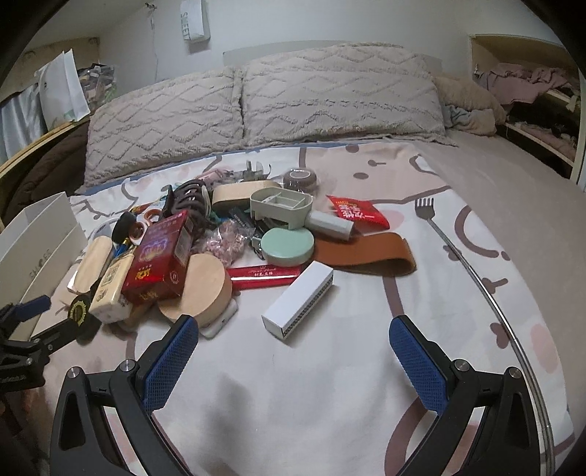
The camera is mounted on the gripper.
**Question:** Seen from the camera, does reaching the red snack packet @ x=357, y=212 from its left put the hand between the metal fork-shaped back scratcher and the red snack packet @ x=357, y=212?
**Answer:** no

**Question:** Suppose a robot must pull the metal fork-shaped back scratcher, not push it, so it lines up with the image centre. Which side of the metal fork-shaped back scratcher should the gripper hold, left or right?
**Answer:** left

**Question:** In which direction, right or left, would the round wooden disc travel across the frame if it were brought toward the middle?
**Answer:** right

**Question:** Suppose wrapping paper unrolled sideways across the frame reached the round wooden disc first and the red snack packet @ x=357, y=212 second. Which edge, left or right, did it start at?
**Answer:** left

